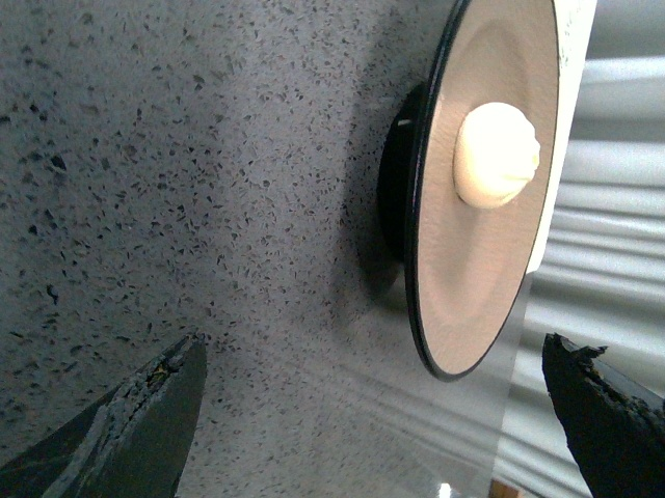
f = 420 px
**Question:** From the tips of the fingers, how far forward along the approach axis is the plate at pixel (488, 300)? Round it. Spell it out.
**Answer:** Sixteen centimetres.

**Question:** How far apart sideways are the gripper tips and the bun, and in what direction? Round it. Spell it out.
**Answer:** Right eight centimetres.

**Question:** The plate on the left side of the tool? Write 1 for yes and 0 for no.
**Answer:** 0

